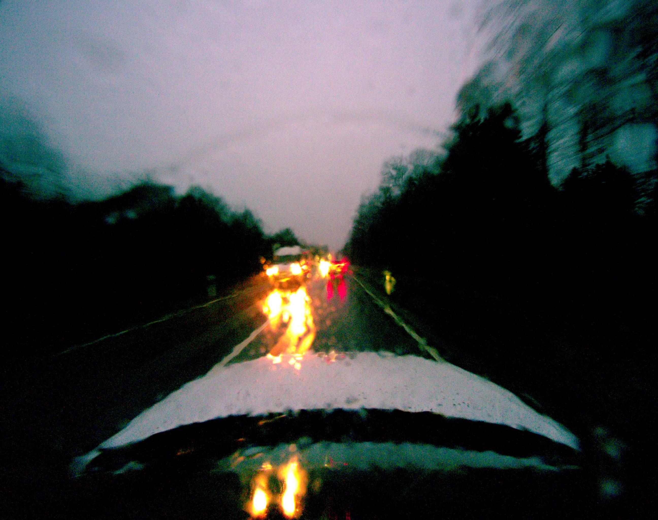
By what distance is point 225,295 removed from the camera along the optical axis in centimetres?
1243

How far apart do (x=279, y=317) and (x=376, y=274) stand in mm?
5674

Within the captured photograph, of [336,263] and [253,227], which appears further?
[253,227]

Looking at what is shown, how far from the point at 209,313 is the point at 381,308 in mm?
8083

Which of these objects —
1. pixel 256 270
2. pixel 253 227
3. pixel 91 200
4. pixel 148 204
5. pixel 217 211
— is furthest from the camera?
pixel 253 227

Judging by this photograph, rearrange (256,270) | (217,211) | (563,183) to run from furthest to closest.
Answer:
(256,270) > (217,211) > (563,183)

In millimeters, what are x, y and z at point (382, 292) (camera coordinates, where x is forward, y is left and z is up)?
(11627, -2319, -1568)

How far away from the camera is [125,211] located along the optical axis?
17.0m

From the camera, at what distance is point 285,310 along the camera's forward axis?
800 centimetres

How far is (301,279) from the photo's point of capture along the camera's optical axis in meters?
17.4

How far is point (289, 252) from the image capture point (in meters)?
18.7

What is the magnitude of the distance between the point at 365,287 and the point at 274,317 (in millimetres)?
7410

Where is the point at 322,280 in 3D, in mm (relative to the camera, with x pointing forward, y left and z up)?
(21326, 971, -1902)

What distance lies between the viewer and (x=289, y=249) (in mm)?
18905

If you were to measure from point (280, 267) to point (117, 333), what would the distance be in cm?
1156

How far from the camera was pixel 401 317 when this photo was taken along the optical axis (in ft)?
21.7

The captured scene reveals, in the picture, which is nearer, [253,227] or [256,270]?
[256,270]

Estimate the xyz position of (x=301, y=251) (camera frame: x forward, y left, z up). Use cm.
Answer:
(1872, 245, 53)

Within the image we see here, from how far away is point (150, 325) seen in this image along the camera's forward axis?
649 cm

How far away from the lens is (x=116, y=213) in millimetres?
18005

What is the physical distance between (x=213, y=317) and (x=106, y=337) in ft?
19.5

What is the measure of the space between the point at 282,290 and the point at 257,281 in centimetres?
354
